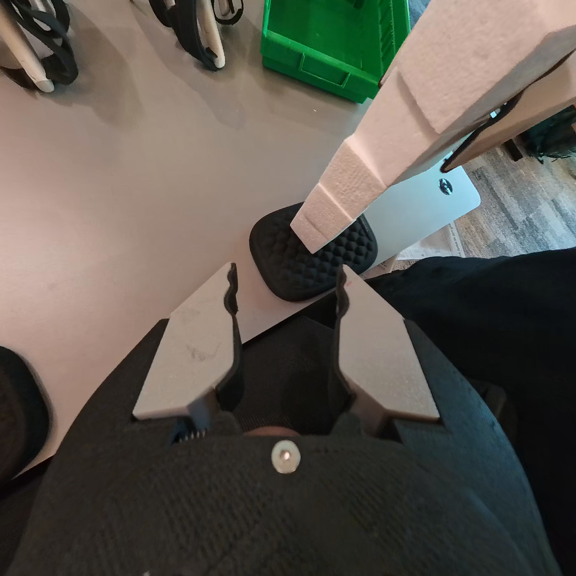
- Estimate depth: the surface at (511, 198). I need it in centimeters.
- Around 185.8 cm.
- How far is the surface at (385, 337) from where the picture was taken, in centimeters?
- That's 8.4 cm.
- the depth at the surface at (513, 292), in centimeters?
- Roughly 19.7 cm from the viewpoint.
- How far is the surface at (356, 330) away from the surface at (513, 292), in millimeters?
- Around 194 mm.
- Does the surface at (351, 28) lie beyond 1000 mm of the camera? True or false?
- false
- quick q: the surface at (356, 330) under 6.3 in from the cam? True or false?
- true
